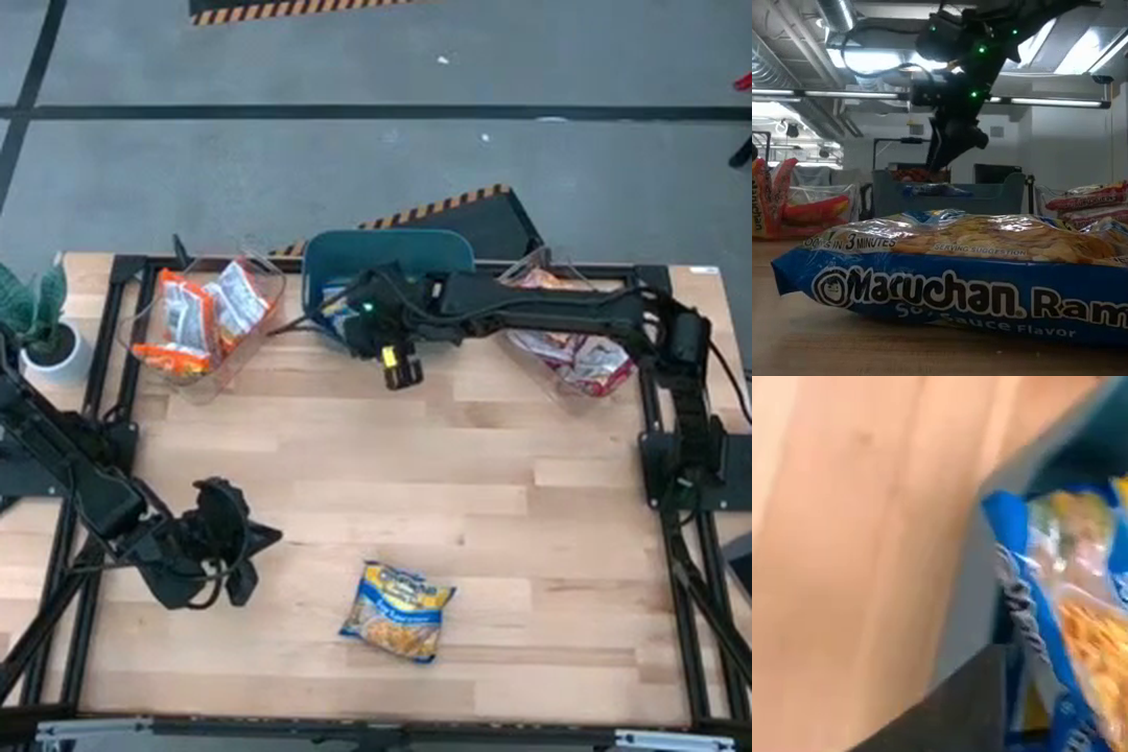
The spot at pixel [912, 473] has a depth from the camera of 215 millimeters.
The camera sees the spot at pixel [767, 573] at a depth of 195 millimeters.
From the viewpoint of this photo, the spot at pixel [867, 396] is 209 millimeters away.
The spot at pixel [931, 516] has a depth from the camera of 218 millimeters.
The segment joining the spot at pixel [958, 399] and the spot at pixel [912, 473] has a length of 43 millimeters.
The spot at pixel [806, 657] appears at a camera distance of 199 millimeters.
